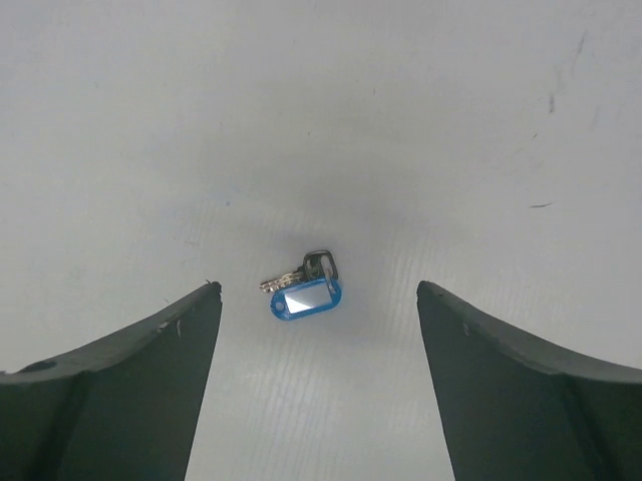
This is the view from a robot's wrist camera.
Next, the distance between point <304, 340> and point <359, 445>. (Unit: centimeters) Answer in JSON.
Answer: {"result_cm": 8.0}
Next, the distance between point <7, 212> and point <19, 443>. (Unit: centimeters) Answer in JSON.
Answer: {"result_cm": 28.5}
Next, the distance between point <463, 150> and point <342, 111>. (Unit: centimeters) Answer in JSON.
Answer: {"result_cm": 8.5}
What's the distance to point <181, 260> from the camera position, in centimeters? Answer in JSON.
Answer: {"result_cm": 26.7}
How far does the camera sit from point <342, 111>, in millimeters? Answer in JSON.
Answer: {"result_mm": 263}
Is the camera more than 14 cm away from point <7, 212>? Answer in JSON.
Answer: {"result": true}
